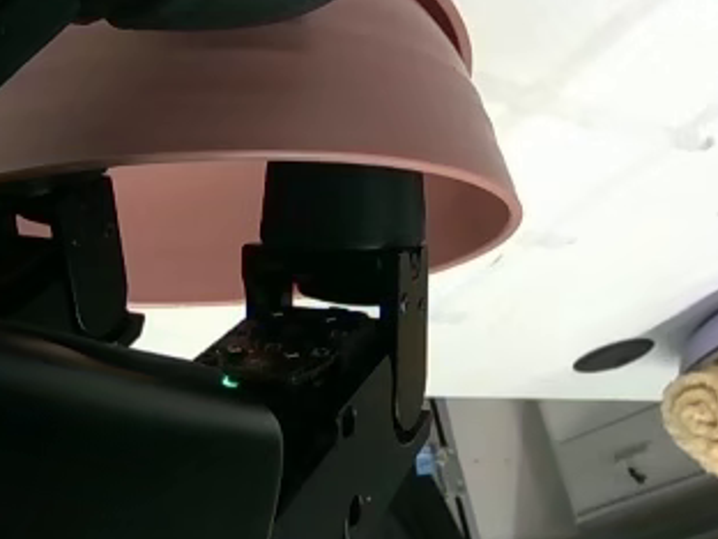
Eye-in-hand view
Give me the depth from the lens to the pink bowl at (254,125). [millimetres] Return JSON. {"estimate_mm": 116}
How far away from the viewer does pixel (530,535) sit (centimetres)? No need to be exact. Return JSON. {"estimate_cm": 199}
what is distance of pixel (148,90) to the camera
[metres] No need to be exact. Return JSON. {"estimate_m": 0.11}
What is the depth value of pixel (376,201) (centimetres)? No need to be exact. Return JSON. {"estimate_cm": 14}
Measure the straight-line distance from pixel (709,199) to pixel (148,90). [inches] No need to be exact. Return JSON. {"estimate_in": 17}
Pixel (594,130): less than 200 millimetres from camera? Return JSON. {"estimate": false}
